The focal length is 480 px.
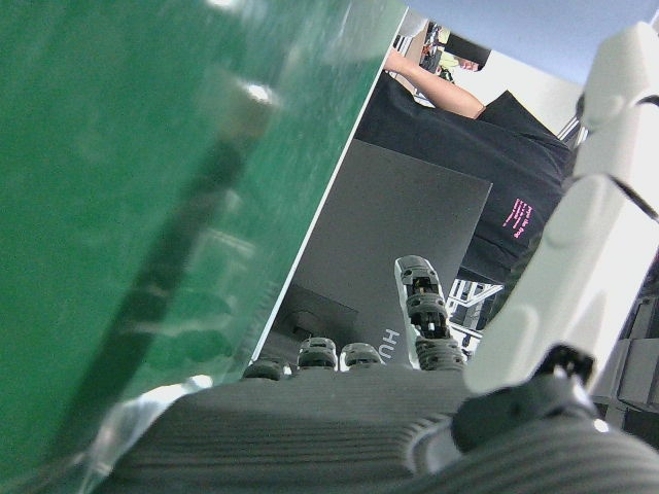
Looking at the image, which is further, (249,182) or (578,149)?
(249,182)

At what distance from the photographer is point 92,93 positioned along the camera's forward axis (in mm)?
70

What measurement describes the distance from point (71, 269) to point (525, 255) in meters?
0.079

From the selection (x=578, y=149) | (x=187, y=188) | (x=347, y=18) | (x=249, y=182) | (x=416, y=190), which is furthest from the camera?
(x=416, y=190)

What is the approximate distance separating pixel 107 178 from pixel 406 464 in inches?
2.64

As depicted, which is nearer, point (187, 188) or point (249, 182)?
point (187, 188)

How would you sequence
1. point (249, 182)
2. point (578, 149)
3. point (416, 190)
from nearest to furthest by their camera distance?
point (578, 149), point (249, 182), point (416, 190)

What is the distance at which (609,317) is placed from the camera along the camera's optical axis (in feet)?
0.243

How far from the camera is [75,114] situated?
0.224ft

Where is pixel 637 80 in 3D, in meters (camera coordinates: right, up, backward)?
(0.053, 0.030, -0.083)

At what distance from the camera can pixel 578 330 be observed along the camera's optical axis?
0.073 meters

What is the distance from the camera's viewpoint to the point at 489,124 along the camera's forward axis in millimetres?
1398

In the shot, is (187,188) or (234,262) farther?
(234,262)

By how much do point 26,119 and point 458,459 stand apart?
0.073 m

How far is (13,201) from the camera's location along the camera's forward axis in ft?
0.208

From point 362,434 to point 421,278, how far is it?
0.138 metres

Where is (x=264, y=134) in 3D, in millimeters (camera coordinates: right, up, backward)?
(-20, 35, -143)

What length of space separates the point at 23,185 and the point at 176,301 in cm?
6.9

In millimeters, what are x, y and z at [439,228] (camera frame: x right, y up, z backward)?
(135, 27, -596)

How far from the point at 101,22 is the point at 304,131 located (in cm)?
12.3

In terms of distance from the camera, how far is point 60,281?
3.12 inches

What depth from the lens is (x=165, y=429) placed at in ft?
0.277

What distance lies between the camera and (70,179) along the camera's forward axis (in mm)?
72
